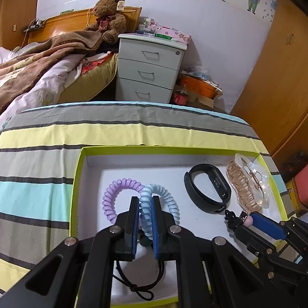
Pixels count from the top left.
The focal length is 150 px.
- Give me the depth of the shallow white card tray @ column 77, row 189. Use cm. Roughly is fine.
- 12 cm.
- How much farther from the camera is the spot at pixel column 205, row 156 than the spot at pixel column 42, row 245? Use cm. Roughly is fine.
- 10 cm.
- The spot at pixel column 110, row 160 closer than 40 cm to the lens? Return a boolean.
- True
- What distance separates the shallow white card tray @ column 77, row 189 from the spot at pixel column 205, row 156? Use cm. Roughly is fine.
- 16 cm.
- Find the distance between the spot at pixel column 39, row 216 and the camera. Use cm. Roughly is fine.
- 11 cm.
